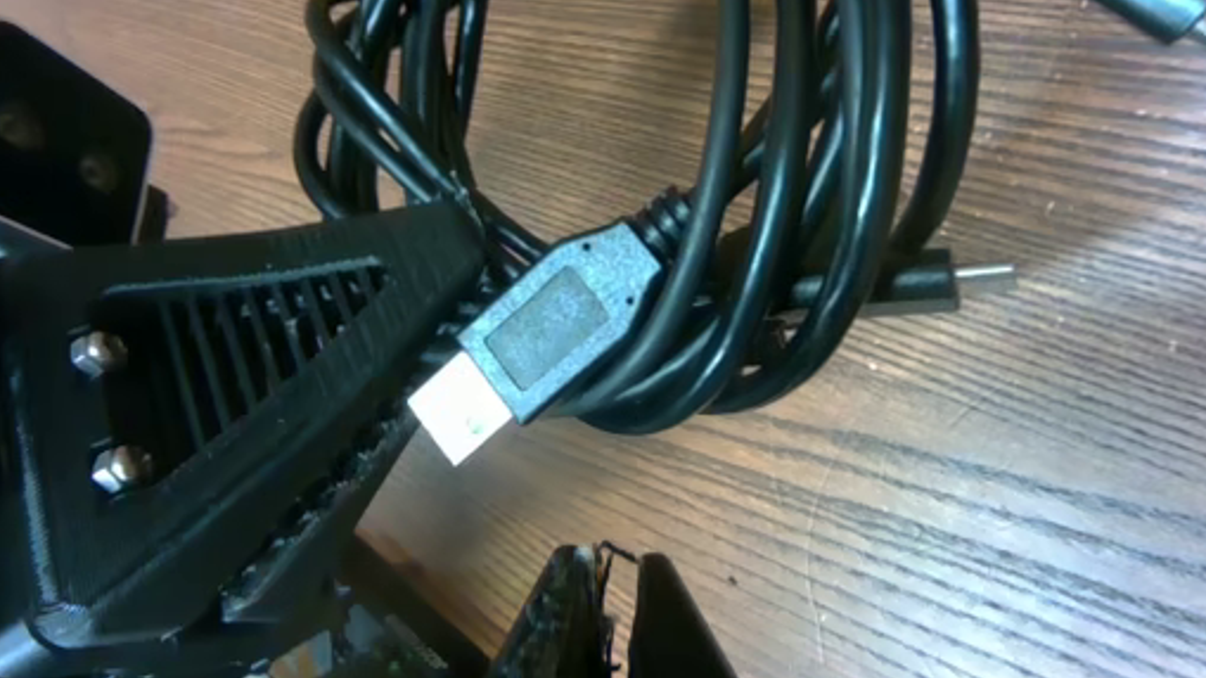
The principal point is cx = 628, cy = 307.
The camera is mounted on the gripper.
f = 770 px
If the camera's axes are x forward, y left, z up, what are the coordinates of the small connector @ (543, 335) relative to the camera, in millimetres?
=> [116, 13, -4]
